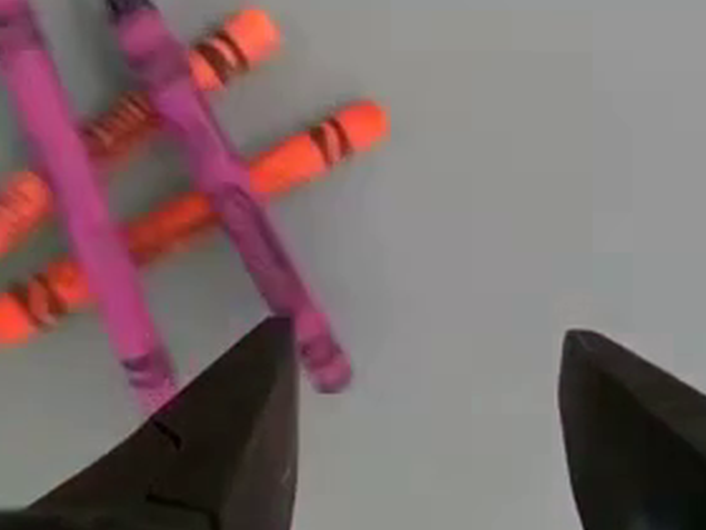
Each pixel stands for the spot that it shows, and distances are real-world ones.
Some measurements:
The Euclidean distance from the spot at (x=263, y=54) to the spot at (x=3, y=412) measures 8 centimetres.
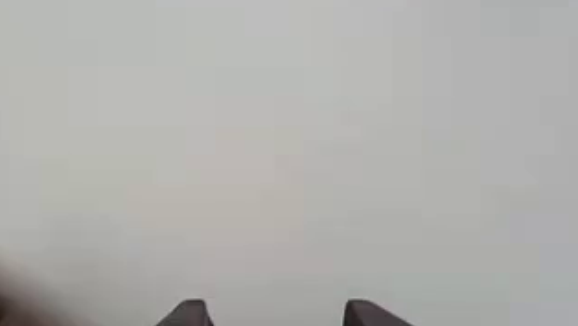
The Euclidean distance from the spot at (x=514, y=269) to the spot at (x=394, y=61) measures 9 centimetres.
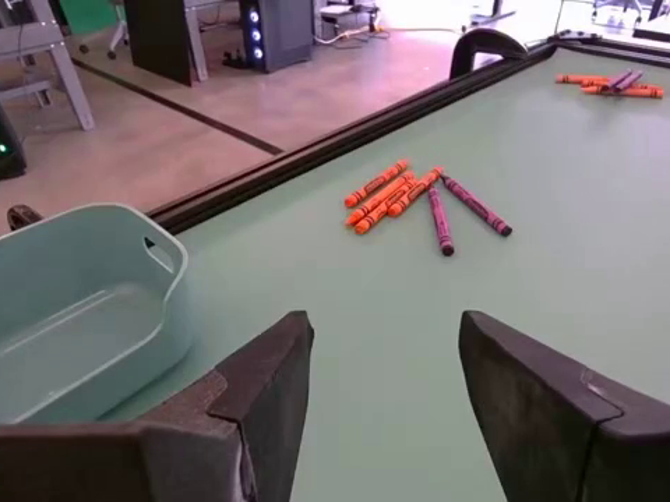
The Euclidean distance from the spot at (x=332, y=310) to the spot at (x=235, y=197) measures 15 centimetres.
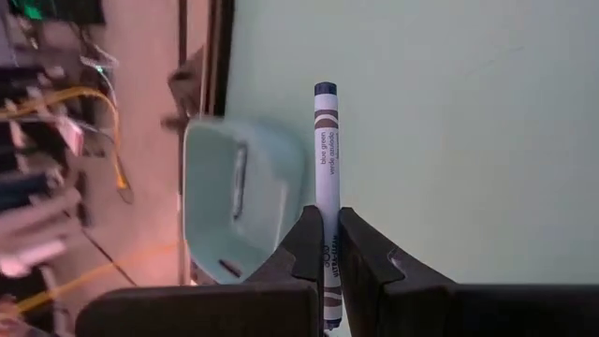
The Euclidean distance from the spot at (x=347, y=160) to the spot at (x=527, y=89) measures 12 centimetres.
